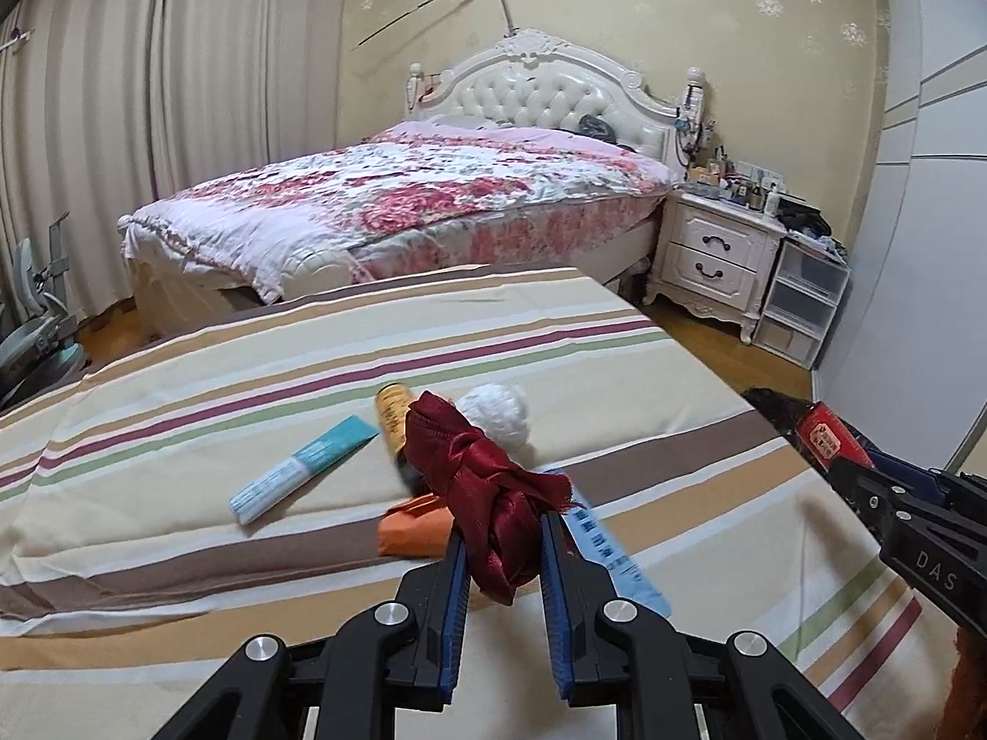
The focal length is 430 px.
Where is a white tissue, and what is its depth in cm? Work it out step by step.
Position in the image: (491, 407)
Endpoints: (472, 390), (528, 434)
Span in pixels = √((528 - 472)² + (434 - 390)²) = 71 px
True span ≈ 3.6 cm
Distance from the camera = focal length × true span / span in pixels = 430 × 3.6 / 71 = 21.8 cm
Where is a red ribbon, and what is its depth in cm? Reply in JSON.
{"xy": [495, 502], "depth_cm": 11.6}
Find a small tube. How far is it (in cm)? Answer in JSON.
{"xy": [351, 432], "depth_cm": 23.1}
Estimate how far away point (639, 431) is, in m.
0.25
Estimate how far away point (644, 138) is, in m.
1.70
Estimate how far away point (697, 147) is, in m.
1.59
